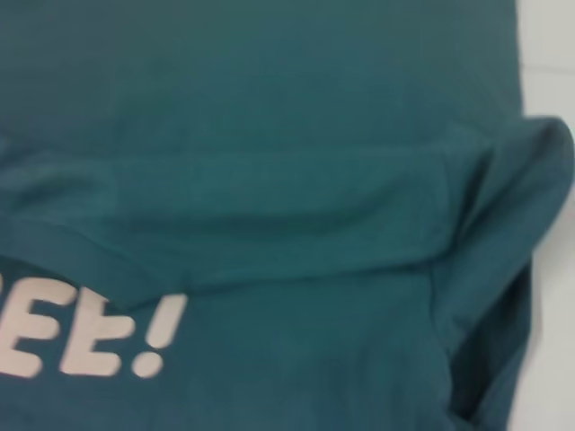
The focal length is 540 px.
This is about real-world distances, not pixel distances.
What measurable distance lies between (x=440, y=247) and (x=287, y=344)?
0.330 feet

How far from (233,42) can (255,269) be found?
0.652 ft

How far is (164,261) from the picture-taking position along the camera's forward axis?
0.31 metres

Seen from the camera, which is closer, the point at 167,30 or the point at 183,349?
the point at 183,349

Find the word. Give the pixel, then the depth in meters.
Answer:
[82,337], 0.286 meters

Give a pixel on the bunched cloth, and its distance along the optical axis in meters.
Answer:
(503, 216), 0.296 meters

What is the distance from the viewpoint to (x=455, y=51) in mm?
397

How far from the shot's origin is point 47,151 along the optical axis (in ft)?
1.18

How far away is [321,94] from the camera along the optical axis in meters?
0.38

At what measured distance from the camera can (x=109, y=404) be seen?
26.6 cm

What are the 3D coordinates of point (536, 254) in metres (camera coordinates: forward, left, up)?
(0.305, -0.136, -0.020)

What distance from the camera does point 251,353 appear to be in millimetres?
277

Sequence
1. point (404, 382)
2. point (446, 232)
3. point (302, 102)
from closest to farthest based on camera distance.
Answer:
1. point (404, 382)
2. point (446, 232)
3. point (302, 102)

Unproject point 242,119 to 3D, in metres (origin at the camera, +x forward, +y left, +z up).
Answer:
(0.369, 0.034, 0.067)

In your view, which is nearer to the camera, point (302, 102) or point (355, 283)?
point (355, 283)

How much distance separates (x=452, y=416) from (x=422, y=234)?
0.10 m

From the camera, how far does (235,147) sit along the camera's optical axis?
355 mm

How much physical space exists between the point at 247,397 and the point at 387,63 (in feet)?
0.83

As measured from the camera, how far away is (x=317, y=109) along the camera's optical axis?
0.37 meters
